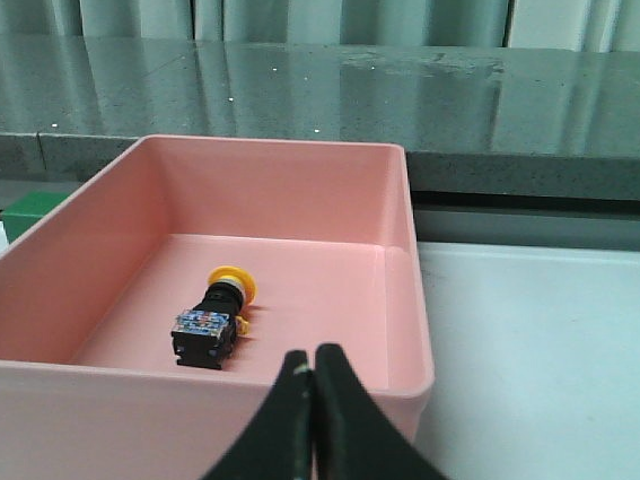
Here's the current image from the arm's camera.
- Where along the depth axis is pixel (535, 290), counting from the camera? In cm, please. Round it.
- Approximately 48 cm.
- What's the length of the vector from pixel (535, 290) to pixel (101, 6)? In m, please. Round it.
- approx 1.02 m
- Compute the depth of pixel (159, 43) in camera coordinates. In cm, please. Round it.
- 105 cm from the camera.
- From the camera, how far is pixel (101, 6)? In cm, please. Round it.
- Estimated at 111 cm.
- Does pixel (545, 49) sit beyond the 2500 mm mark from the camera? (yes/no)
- no
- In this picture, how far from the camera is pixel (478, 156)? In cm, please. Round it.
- Roughly 50 cm.
